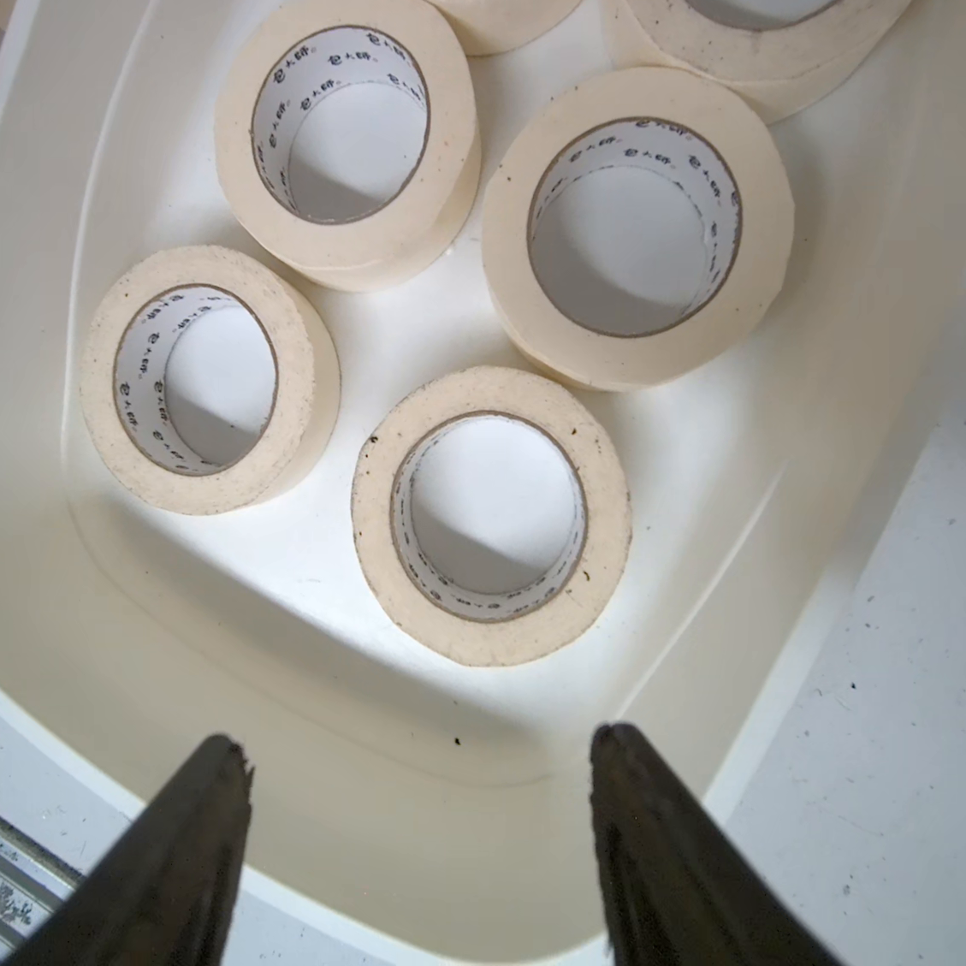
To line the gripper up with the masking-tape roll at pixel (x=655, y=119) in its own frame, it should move 9.2 centimetres right and 9.4 centimetres up.
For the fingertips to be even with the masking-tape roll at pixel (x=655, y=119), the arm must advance 19.4 centimetres.
